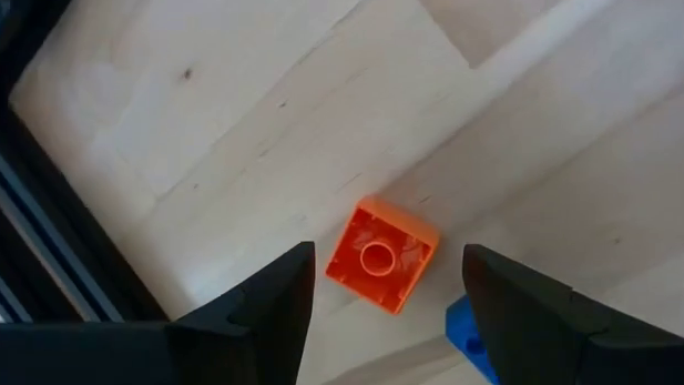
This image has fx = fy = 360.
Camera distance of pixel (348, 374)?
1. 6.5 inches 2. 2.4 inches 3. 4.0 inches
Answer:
1. 6.5 inches
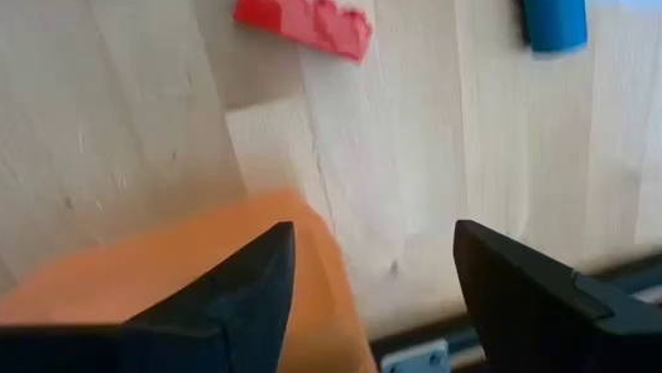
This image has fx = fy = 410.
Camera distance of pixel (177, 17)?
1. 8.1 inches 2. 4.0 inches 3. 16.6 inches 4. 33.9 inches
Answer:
1. 8.1 inches
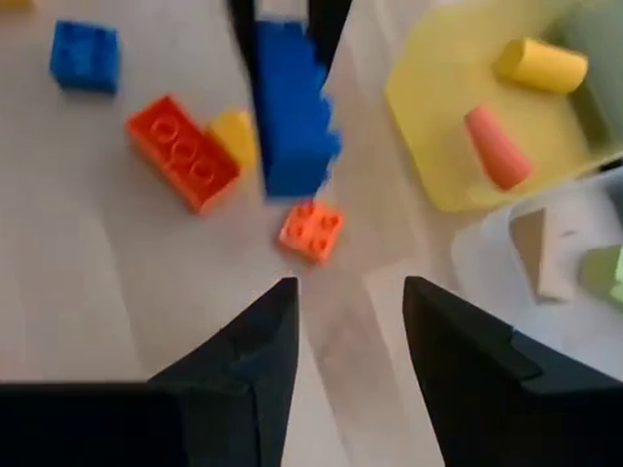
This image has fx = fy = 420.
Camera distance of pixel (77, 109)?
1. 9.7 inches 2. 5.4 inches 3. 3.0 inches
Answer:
1. 9.7 inches
